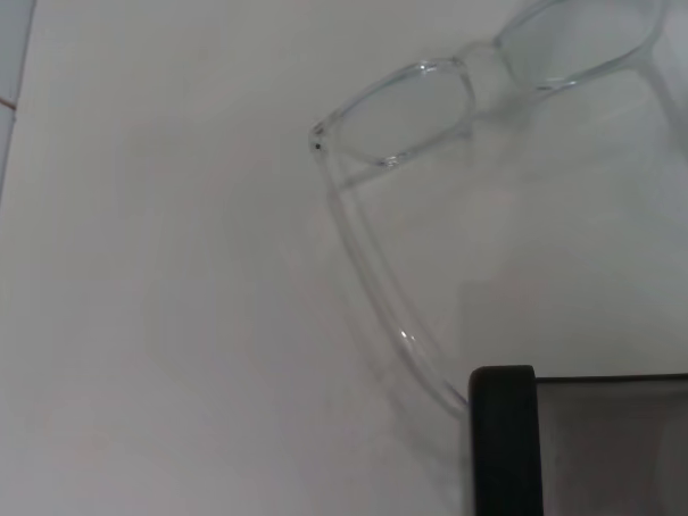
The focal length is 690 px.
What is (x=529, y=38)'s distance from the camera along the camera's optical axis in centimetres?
30.9

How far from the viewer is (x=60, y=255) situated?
406 mm

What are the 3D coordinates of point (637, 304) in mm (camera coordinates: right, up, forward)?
(109, -17, 261)

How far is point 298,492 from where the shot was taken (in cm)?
30.1

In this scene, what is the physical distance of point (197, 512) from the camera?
1.052ft

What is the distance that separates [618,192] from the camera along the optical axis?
0.27 metres

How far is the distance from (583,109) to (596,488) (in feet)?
0.49

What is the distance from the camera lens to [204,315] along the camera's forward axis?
348 millimetres

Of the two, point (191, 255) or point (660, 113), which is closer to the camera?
point (660, 113)

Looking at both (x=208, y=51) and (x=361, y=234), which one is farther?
(x=208, y=51)

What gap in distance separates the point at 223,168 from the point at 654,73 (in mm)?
208

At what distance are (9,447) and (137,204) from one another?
0.501 ft

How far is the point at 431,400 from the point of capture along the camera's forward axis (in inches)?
11.24

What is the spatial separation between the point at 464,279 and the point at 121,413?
0.626 feet

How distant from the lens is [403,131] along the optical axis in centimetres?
32.5

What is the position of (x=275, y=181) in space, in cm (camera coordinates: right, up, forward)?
(-3.5, 3.9, 35.0)

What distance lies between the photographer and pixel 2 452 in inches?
15.19

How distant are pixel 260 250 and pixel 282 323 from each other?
0.132ft

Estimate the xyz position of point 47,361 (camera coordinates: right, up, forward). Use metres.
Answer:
(-0.167, -0.059, 0.389)

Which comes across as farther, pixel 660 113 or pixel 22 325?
pixel 22 325

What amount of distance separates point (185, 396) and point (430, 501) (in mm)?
133

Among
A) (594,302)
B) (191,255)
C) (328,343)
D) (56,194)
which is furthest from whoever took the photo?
(56,194)

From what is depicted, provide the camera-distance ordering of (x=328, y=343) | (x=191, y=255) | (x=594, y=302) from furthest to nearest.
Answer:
(x=191, y=255) > (x=328, y=343) > (x=594, y=302)
